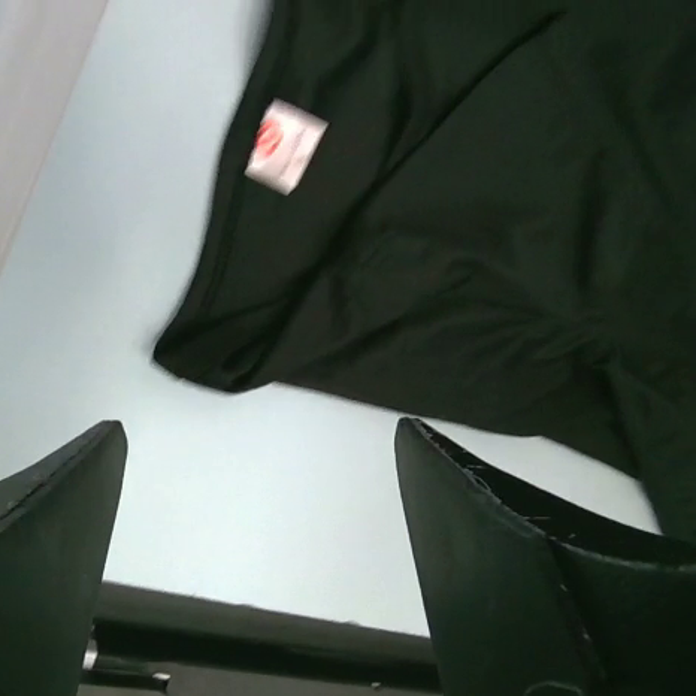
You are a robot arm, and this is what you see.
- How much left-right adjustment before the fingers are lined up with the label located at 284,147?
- right 1.1 centimetres
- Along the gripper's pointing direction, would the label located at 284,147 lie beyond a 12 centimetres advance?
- yes
